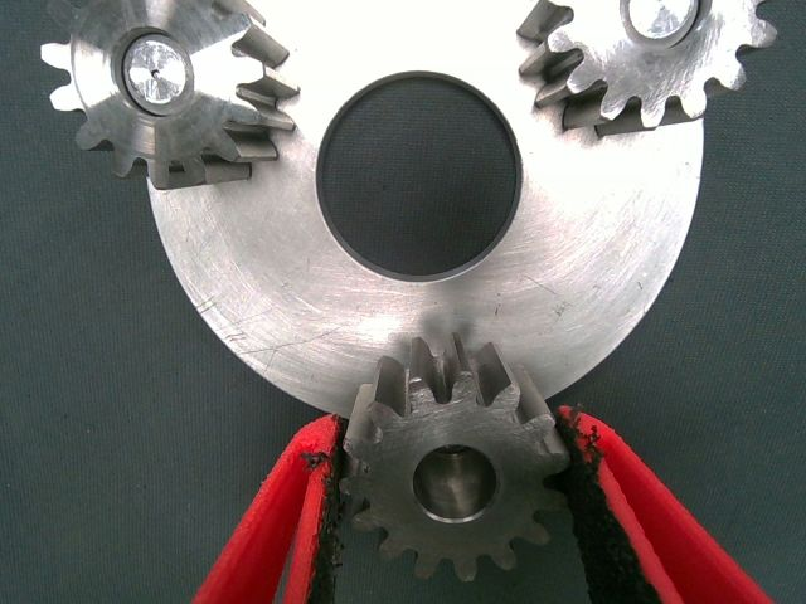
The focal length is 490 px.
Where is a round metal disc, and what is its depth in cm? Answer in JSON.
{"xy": [581, 264], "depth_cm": 12.4}
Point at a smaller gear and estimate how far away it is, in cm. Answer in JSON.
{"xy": [437, 478], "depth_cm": 9.2}
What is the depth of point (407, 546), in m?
0.087
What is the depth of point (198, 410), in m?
0.146
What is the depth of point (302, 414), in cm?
14.4
